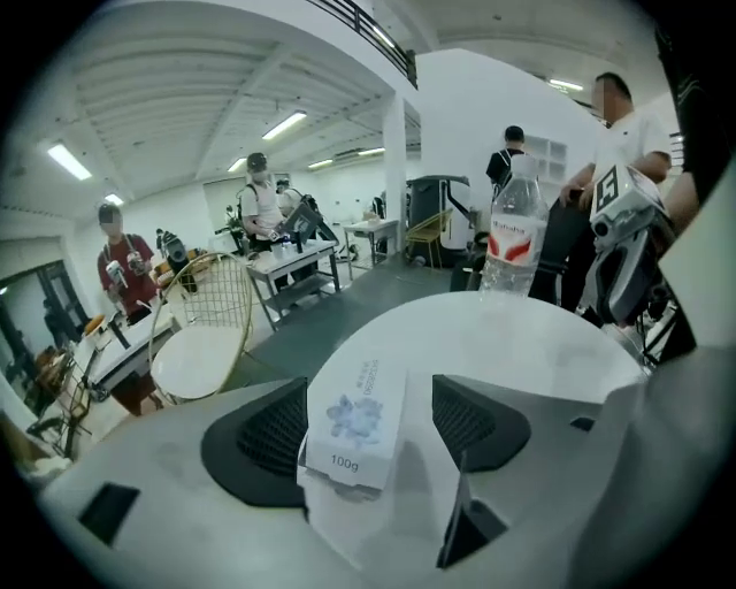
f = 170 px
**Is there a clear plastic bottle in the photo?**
Yes, a clear plastic bottle is standing on the round white surface.

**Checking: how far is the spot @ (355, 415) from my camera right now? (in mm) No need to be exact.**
Roughly 121 millimeters.

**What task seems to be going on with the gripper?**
The gripper seems to be picking up or placing a package at a round white table.

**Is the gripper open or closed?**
The gripper is open, with its two black pads held apart.

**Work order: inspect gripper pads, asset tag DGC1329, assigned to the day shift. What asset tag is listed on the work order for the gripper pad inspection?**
The asset tag listed is DGC1329.

